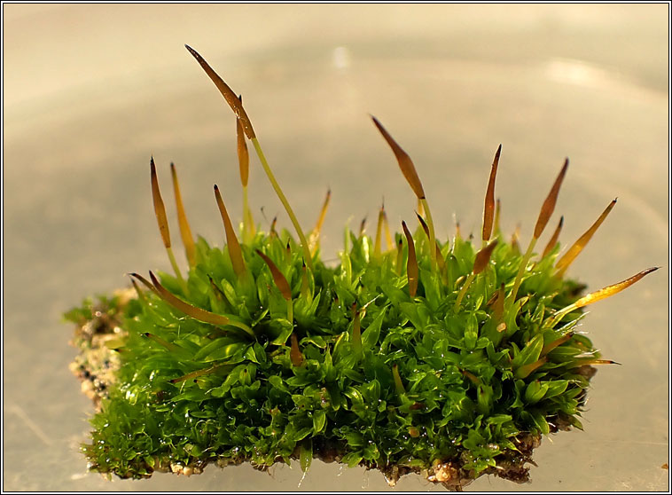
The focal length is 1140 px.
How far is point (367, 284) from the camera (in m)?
0.043
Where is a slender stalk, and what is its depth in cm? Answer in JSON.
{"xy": [284, 203], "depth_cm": 4.1}
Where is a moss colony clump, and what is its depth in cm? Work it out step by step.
Position in the image: (341, 344)
Opposite edges: (75, 362), (652, 269)
Apparent span = √((652 − 75)² + (362 − 269)²) = 584 px
Real span ≈ 2.1 cm
Depth = focal length × real span / apparent span = 1140 × 2.1 / 584 = 4.1 cm
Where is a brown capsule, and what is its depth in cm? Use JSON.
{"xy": [183, 221], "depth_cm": 4.4}
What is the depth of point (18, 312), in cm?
5.6
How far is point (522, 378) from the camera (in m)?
0.041
